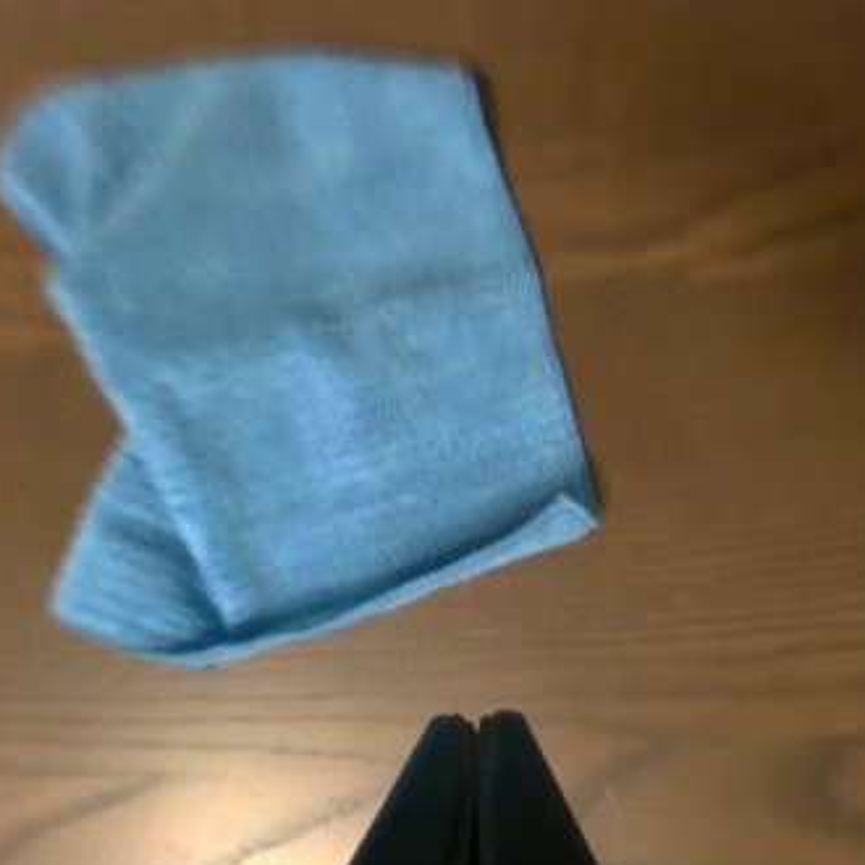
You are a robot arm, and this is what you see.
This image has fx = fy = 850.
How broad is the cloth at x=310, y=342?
168 mm or so.

